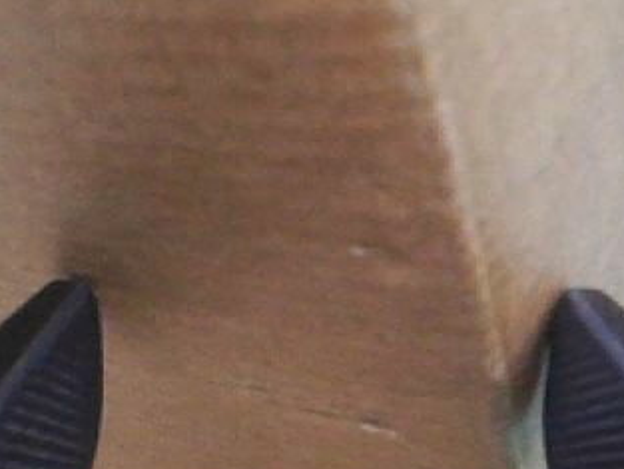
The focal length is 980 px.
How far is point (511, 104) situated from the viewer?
0.089 metres

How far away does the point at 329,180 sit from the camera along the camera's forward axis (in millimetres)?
91

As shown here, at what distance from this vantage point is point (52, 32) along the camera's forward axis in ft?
0.284

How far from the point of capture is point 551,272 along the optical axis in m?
0.115

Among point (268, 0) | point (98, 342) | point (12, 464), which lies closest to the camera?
point (268, 0)

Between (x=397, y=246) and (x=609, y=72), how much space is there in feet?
0.108

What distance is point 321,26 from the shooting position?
74mm

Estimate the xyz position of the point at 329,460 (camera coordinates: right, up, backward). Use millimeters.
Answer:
(3, -33, -155)

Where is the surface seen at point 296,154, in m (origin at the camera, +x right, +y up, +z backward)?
(-0.001, 0.007, -0.089)

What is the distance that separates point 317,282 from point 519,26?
3.7cm

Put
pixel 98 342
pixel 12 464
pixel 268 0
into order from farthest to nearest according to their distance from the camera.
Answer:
pixel 98 342, pixel 12 464, pixel 268 0

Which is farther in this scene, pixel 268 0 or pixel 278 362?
pixel 278 362

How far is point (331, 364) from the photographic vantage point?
12.5 centimetres

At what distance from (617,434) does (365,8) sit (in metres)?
0.053

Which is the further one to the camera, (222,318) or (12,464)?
(222,318)

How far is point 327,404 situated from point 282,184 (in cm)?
5.0

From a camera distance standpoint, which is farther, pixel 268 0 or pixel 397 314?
pixel 397 314

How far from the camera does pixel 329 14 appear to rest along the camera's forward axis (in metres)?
0.073

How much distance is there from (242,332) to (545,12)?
0.058 metres

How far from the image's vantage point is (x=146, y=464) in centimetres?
19.4

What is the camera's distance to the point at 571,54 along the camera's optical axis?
0.097 meters

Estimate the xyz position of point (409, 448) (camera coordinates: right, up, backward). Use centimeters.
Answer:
(1.3, -2.8, -13.8)
